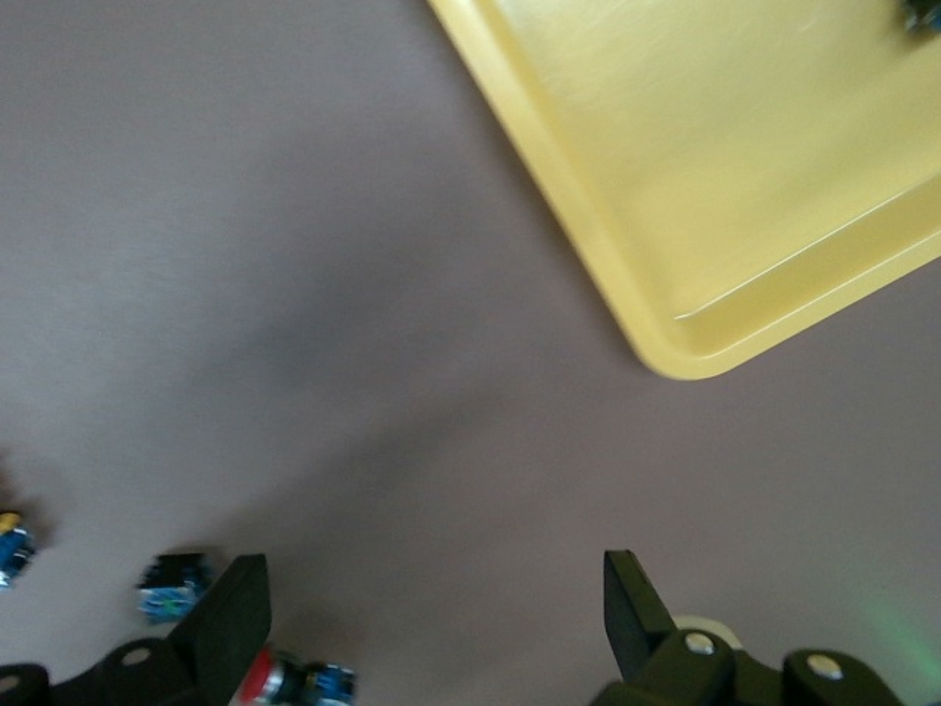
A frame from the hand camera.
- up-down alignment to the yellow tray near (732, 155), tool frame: 144 mm up
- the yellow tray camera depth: 278 mm
